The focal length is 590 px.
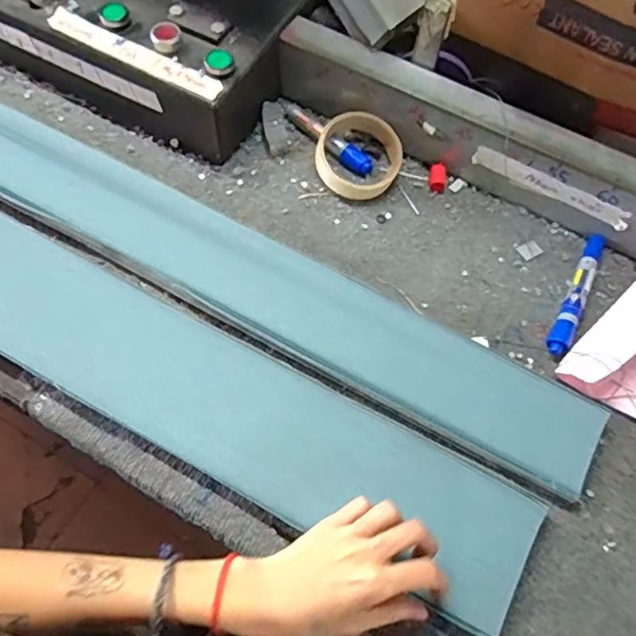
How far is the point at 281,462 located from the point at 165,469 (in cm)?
9.4

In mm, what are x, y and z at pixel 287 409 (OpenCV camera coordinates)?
(-25, 75, 480)

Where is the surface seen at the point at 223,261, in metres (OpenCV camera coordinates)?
(-0.087, -0.052, 0.539)

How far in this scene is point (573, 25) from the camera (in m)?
0.519

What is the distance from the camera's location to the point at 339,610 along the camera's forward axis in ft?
1.209

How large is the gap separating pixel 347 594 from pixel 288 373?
0.611 feet

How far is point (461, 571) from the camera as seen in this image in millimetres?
429

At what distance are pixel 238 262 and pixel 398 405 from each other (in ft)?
0.635

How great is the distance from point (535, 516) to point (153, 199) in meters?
0.426

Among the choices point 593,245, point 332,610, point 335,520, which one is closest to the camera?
point 332,610

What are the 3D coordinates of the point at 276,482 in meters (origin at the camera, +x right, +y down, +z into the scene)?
(-0.032, 0.128, 0.456)

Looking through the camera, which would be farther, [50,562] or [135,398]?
[135,398]

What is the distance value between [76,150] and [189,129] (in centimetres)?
11.2

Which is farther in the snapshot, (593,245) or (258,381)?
(593,245)

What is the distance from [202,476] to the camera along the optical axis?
46.5 cm

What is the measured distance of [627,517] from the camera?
18.37 inches

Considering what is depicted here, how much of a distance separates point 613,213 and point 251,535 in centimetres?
42.9

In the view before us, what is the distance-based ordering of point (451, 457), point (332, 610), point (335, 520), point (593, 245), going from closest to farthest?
point (332, 610) < point (335, 520) < point (451, 457) < point (593, 245)

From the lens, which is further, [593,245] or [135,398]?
[593,245]

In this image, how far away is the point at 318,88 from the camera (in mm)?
616

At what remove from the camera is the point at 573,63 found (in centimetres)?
54.2

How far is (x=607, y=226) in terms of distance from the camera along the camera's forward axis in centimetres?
55.8

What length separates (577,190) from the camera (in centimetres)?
54.3
